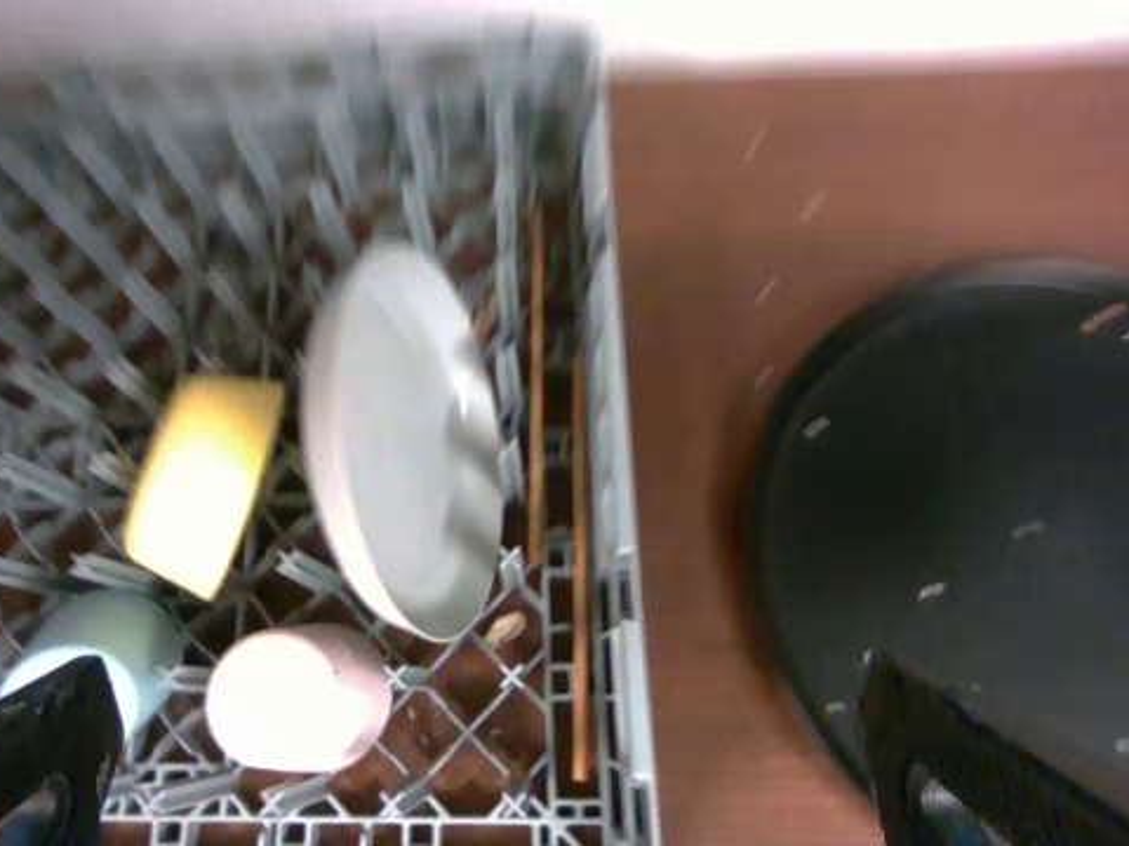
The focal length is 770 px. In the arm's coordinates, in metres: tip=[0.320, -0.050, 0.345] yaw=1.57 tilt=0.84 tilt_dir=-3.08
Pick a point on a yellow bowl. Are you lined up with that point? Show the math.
Yellow bowl: at (203, 480)
Where the gripper would land if it went straight down: (532, 719)
Offset right in the image ≈ -0.156 m
Offset up in the image ≈ 0.106 m
Image right, in the arm's axes = (cos(yaw), sin(yaw)) = (cos(1.57), sin(1.57)) = (0.001, 1.000)
Image up, in the arm's axes = (-sin(yaw), cos(yaw)) = (-1.000, 0.001)
Move = offset right × image right + offset up × image up = -0.156 × (0.001, 1.000) + 0.106 × (-1.000, 0.001) = (-0.106, -0.156) m
Target = tip + move = (0.320, -0.050) + (-0.106, -0.156) = (0.214, -0.206) m
Distance to move = √((-0.106)² + (-0.156)²) = 0.189 m
Lined up (within 0.02 m)? 0.189 ≥ 0.02, so no
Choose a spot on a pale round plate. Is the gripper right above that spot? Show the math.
Pale round plate: at (412, 447)
Where the gripper would land if it went straight down: (532, 719)
Offset right in the image ≈ -0.057 m
Offset up in the image ≈ 0.127 m
Image right, in the arm's axes = (cos(yaw), sin(yaw)) = (cos(1.57), sin(1.57)) = (0.001, 1.000)
Image up, in the arm's axes = (-sin(yaw), cos(yaw)) = (-1.000, 0.001)
Move = offset right × image right + offset up × image up = -0.057 × (0.001, 1.000) + 0.127 × (-1.000, 0.001) = (-0.127, -0.057) m
Target = tip + move = (0.320, -0.050) + (-0.127, -0.057) = (0.193, -0.107) m
Distance to move = √((-0.127)² + (-0.057)²) = 0.139 m
Lined up (within 0.02 m)? 0.139 ≥ 0.02, so no
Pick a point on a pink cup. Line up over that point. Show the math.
Pink cup: at (299, 701)
Where the gripper would land if it went straight down: (532, 719)
Offset right in the image ≈ -0.099 m
Offset up in the image ≈ 0.005 m
Image right, in the arm's axes = (cos(yaw), sin(yaw)) = (cos(1.57), sin(1.57)) = (0.001, 1.000)
Image up, in the arm's axes = (-sin(yaw), cos(yaw)) = (-1.000, 0.001)
Move = offset right × image right + offset up × image up = -0.099 × (0.001, 1.000) + 0.005 × (-1.000, 0.001) = (-0.005, -0.099) m
Target = tip + move = (0.320, -0.050) + (-0.005, -0.099) = (0.315, -0.149) m
Distance to move = √((-0.005)² + (-0.099)²) = 0.099 m
Lined up already (within 0.02 m)? 0.099 ≥ 0.02, so no
